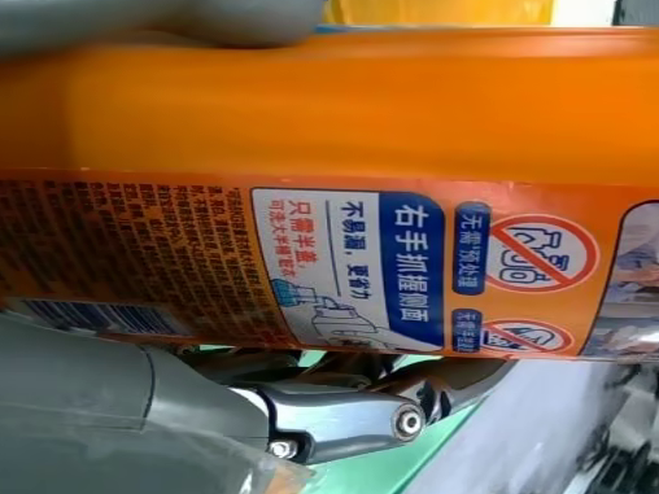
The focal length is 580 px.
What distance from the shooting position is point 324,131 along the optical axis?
0.097m

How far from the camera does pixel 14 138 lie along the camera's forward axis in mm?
106

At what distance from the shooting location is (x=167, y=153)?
0.102 meters

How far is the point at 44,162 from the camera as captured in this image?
106 mm

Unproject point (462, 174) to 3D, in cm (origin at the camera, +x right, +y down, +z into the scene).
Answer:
(2.2, -1.2, 9.3)

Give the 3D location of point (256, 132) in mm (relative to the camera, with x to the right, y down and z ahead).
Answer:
(-12, -19, 99)

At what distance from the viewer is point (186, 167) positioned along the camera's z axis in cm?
10.2

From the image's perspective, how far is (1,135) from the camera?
0.106 meters

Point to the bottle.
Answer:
(431,148)

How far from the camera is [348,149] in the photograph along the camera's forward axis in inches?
3.80

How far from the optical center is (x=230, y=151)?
3.95 inches
